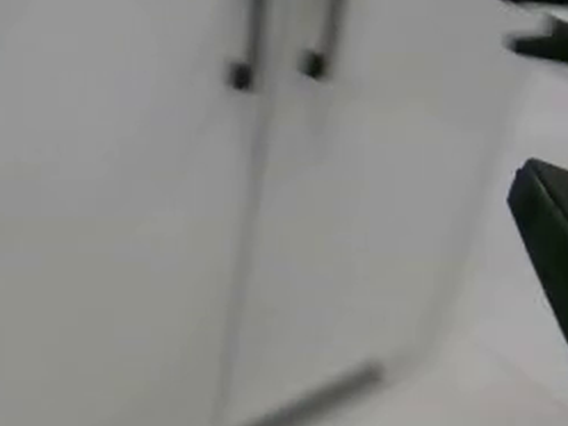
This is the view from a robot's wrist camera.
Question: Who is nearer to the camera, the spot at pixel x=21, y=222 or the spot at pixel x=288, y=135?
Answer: spot at pixel x=21, y=222

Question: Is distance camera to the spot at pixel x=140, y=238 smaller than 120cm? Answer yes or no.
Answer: yes

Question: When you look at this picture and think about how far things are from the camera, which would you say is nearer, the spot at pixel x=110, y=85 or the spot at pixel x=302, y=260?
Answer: spot at pixel x=110, y=85

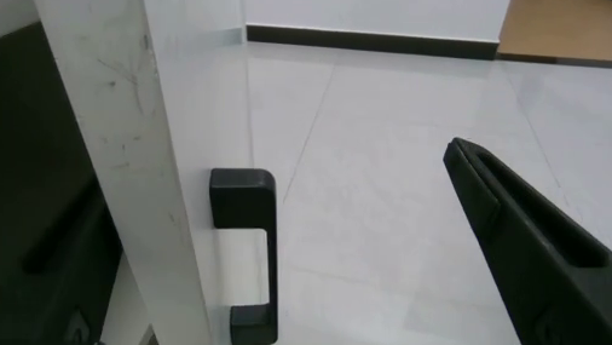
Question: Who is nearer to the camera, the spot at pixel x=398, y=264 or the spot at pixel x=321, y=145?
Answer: spot at pixel x=398, y=264

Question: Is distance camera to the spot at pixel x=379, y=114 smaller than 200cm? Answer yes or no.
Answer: yes

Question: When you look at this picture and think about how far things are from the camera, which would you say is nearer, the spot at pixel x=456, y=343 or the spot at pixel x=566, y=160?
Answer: spot at pixel x=456, y=343

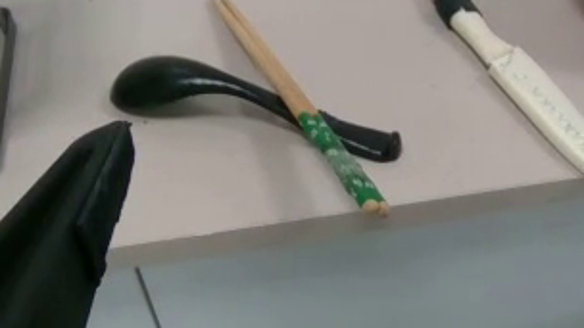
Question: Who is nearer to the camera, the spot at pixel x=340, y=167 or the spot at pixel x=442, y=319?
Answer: spot at pixel x=340, y=167

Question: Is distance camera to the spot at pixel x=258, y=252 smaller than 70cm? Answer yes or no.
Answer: yes

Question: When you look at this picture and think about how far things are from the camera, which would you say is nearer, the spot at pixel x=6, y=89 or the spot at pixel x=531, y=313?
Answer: spot at pixel x=6, y=89

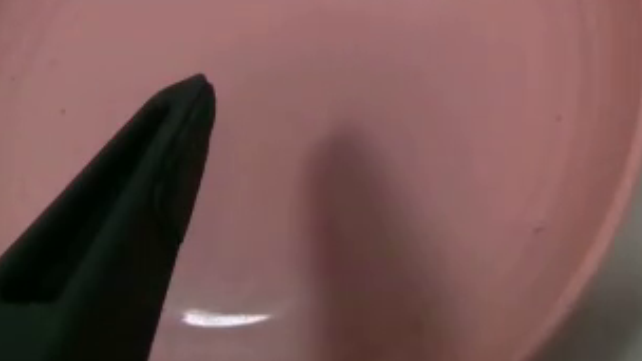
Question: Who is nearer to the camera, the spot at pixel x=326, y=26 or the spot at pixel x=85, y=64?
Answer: spot at pixel x=326, y=26

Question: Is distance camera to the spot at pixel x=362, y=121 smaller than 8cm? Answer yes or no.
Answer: no

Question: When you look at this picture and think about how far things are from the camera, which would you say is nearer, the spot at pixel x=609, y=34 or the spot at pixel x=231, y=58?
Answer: spot at pixel x=609, y=34

